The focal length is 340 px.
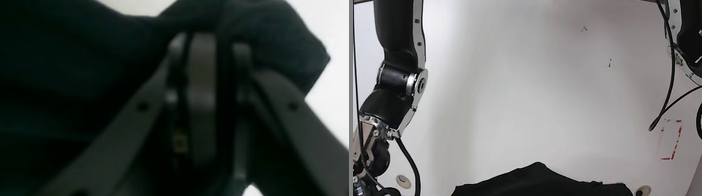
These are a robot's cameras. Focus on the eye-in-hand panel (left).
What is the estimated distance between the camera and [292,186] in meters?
0.070

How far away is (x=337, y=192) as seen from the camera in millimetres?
55

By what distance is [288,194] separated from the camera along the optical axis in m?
0.074

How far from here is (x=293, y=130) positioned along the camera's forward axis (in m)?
0.073
